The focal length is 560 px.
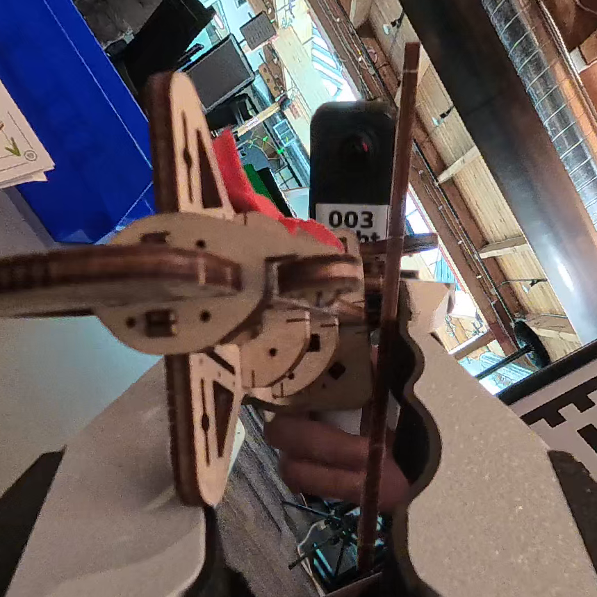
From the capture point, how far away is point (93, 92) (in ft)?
1.511

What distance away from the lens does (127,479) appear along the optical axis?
85mm

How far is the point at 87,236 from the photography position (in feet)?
1.574

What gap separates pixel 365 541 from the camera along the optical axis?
14.8cm

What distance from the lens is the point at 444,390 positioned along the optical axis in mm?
108
